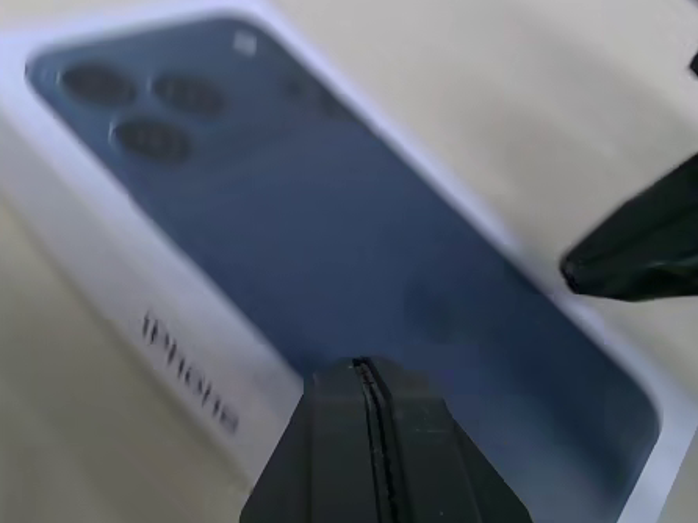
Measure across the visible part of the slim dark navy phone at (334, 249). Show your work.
Physical size: about 15.2 cm
Edges: (114, 36), (615, 522)
Size in the image = sqrt((615 - 114)^2 + (522 - 36)^2) = 698 px
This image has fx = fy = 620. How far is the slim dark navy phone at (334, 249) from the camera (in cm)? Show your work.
Distance = focal length * physical size / size in the image = 620 * 15.2 / 698 = 13.5 cm
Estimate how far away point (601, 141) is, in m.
0.26
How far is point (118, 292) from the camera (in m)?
0.12
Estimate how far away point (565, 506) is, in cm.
11.9
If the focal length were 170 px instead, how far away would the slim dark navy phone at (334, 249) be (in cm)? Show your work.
Distance = focal length * physical size / size in the image = 170 * 15.2 / 698 = 3.7 cm
